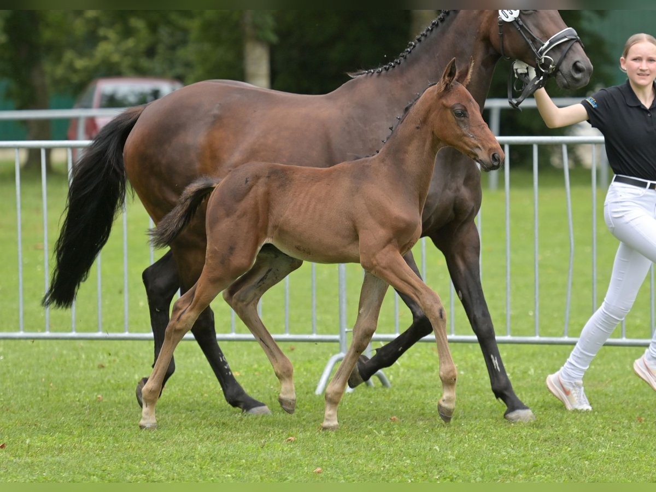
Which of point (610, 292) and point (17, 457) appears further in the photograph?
point (610, 292)

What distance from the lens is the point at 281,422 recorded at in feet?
34.5

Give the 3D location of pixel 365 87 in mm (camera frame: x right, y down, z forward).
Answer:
(216, -899, 10609)

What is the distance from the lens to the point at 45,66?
59.7m

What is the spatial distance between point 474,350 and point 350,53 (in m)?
26.8

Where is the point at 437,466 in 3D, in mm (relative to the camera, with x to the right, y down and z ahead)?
(497, 1003, 8516)

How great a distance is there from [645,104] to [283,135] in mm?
2050

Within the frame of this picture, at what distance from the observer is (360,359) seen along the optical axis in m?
11.7

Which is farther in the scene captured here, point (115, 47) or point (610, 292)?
point (115, 47)

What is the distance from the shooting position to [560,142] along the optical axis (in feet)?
43.1

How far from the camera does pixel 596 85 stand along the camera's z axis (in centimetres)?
3906

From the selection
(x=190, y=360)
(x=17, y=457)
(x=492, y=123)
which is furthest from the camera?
(x=492, y=123)

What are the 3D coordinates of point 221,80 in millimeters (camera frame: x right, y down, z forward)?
(-693, -1077, 12164)

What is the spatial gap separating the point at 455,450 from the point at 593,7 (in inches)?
150

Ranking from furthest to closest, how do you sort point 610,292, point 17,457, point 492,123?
point 492,123 → point 610,292 → point 17,457

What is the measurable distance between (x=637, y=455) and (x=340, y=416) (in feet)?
7.91

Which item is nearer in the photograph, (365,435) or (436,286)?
(365,435)

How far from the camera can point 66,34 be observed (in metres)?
52.2

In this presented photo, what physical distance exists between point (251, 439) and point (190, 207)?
129cm

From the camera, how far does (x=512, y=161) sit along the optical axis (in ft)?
125

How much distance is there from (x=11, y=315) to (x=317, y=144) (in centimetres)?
789

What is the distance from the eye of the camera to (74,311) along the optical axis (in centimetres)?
1347

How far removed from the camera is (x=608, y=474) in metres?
8.27
